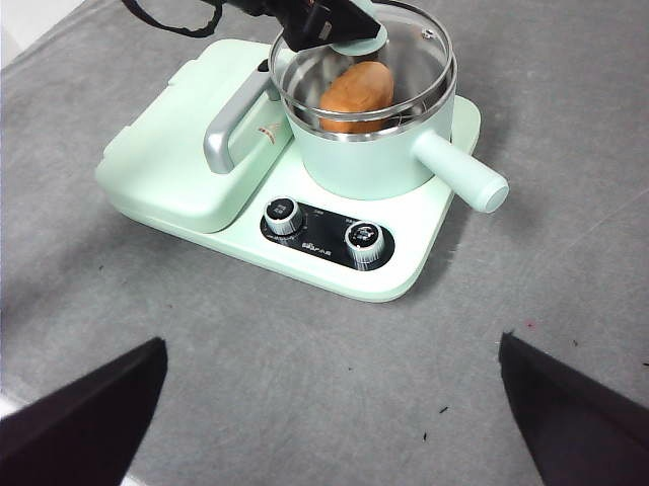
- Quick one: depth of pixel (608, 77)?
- Approximately 55.2 cm.
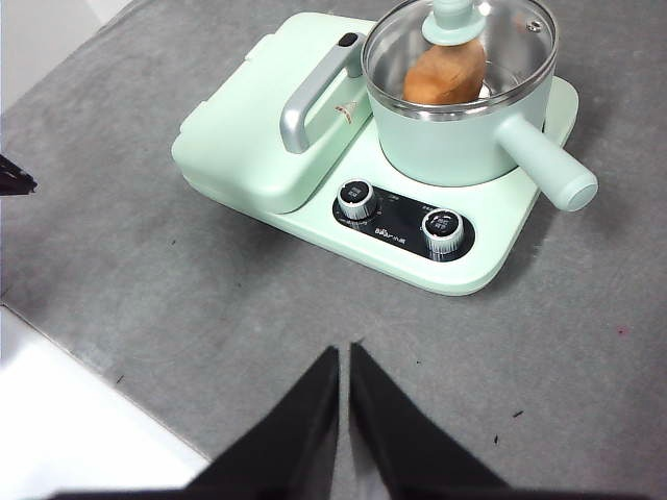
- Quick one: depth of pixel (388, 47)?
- Approximately 40.5 cm.
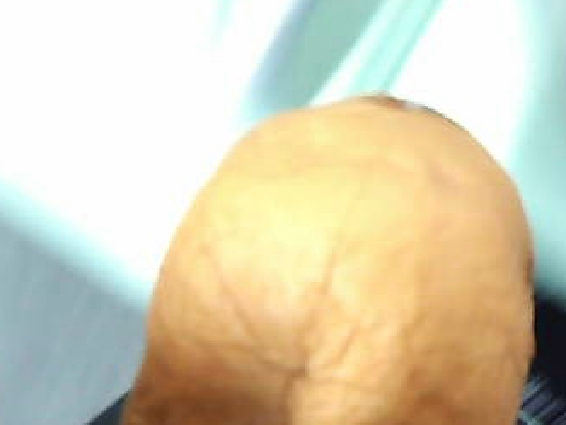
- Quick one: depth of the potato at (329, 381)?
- Approximately 7.8 cm.
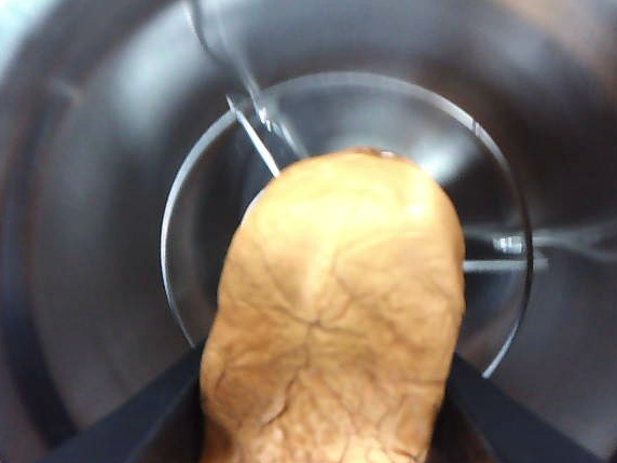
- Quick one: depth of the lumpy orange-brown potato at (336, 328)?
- Approximately 7.6 cm.
